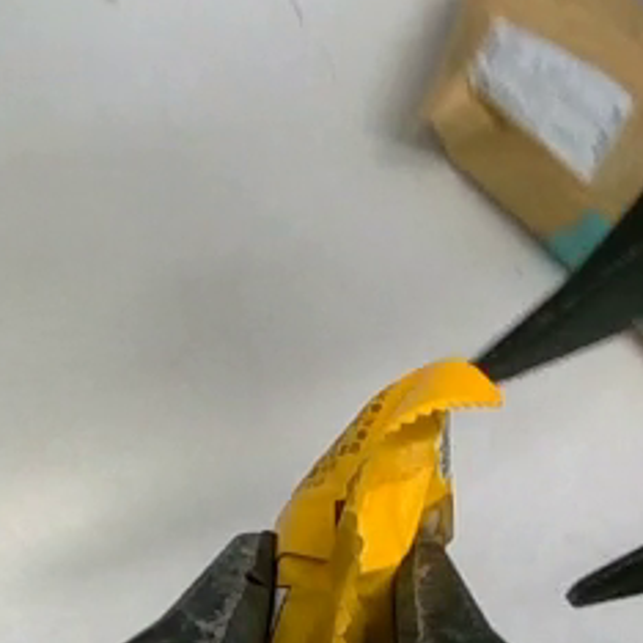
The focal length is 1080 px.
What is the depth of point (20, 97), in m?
0.477
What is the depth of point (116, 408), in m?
0.464
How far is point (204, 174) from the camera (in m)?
0.523
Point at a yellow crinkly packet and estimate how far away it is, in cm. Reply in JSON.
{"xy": [375, 495], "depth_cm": 12.8}
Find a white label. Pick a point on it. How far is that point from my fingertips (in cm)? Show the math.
Where the fingertips would meet: at (341, 566), depth ≈ 14.9 cm
White label: at (545, 89), depth ≈ 58.8 cm
Ahead = object depth - fingertip depth = 58.8 - 14.9 = 43.9 cm
Right of the fingertips ≈ 9.5 cm
Down from the fingertips ≈ -21.1 cm
Straight-line distance = sqrt(ahead^2 + right^2 + down^2) = sqrt(43.9^2 + 9.5^2 + (-21.1)^2) = 49.6 cm
